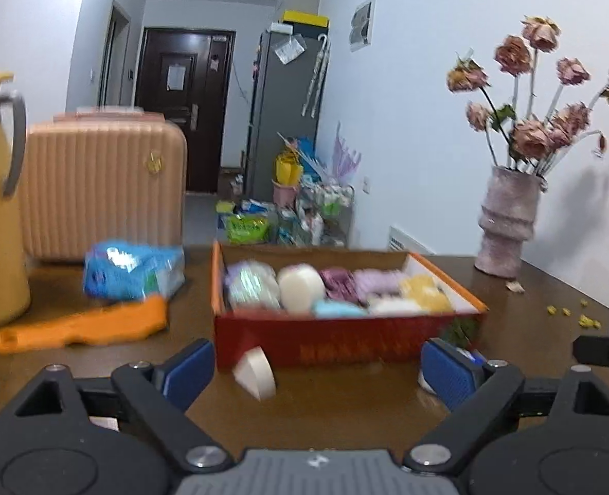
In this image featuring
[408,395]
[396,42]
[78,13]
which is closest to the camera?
[408,395]

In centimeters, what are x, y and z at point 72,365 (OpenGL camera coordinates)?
(-24.9, -12.4, -34.3)

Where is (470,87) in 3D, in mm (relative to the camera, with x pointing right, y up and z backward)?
(263, 258, -537)

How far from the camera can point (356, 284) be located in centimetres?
57.8

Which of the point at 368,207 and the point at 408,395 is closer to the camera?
the point at 408,395

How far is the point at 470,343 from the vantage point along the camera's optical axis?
0.445m

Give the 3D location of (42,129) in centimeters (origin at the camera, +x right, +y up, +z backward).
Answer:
(-41.7, 18.6, -48.5)

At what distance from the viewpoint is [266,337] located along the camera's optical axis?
1.240 ft

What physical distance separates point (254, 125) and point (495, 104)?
88.64 inches

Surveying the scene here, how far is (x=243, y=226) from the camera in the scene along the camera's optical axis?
2953 millimetres

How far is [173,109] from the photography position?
4.319 m

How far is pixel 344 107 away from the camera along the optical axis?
249.5 cm

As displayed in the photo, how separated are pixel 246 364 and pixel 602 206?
32.98 inches

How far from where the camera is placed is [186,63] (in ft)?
13.688

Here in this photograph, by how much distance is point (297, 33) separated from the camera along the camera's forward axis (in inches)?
112.57

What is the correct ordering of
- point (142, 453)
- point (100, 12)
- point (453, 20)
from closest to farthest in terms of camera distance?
point (142, 453)
point (453, 20)
point (100, 12)

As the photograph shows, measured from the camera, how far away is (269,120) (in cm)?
301.0

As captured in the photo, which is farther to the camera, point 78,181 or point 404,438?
point 78,181

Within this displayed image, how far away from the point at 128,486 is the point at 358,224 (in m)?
2.171

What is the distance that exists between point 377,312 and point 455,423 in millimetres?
412

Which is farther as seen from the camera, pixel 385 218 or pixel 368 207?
pixel 368 207

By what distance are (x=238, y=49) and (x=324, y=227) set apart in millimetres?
3167

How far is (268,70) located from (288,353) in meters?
2.933
